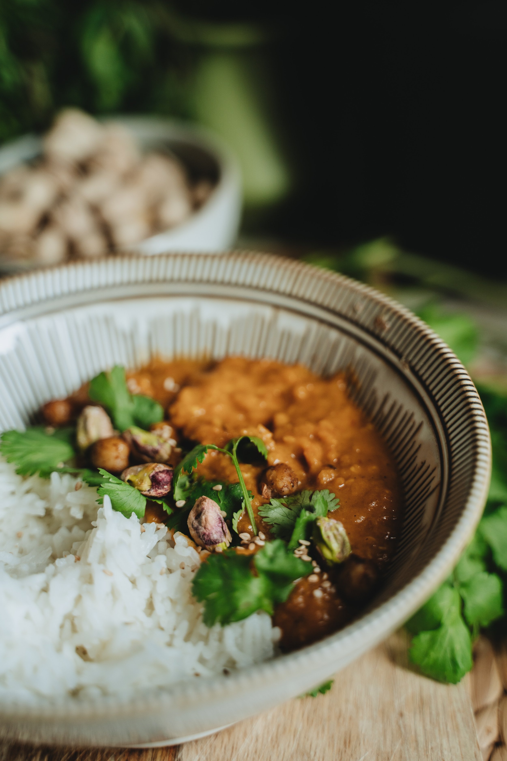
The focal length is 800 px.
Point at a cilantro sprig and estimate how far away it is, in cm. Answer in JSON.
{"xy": [247, 581], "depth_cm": 24.1}
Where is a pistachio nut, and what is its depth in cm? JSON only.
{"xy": [208, 525], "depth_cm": 26.2}
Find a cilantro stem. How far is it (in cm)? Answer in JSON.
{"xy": [241, 482], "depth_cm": 27.0}
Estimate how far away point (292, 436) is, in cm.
29.5
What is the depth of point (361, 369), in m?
0.310
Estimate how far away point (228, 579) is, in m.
0.242
